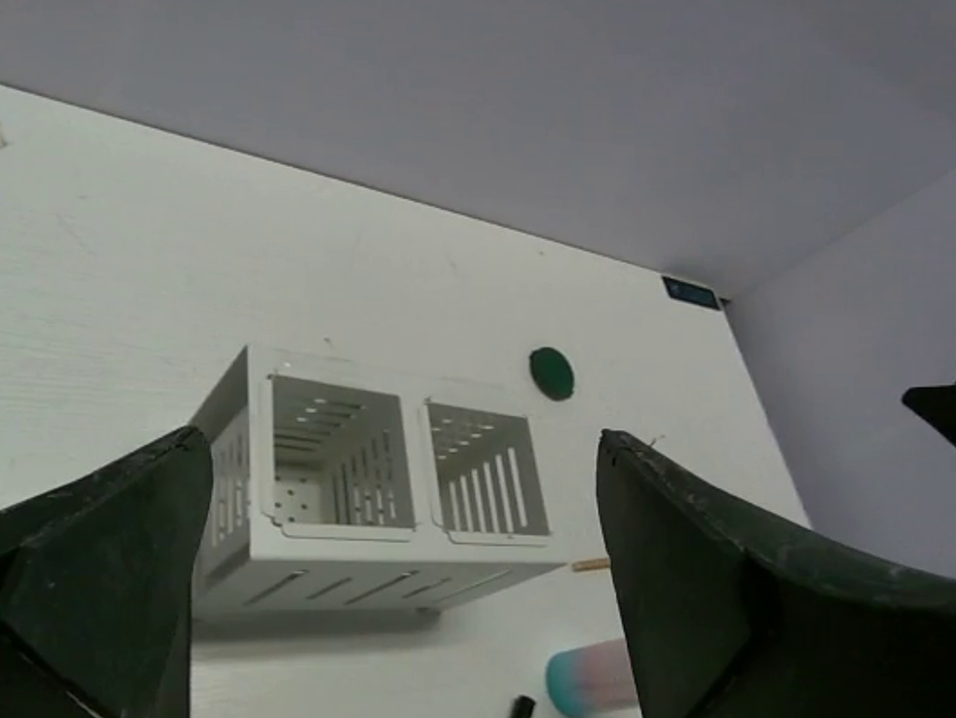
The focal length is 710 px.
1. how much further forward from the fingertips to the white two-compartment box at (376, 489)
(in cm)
11.4 centimeters
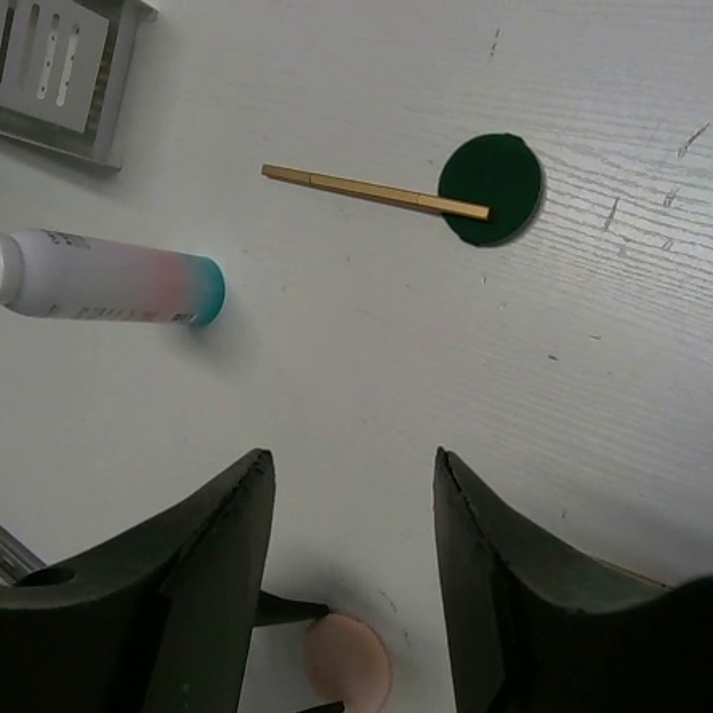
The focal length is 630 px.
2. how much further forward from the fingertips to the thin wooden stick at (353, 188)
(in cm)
21.8 centimeters
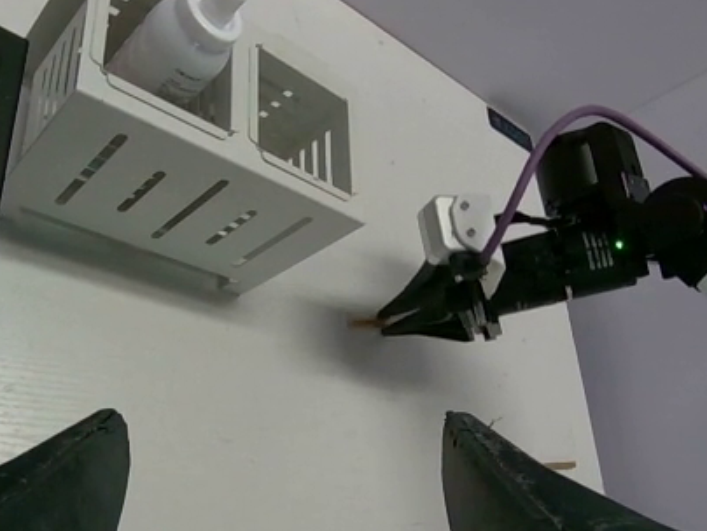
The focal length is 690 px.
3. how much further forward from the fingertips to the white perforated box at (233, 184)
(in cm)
23.3 centimeters
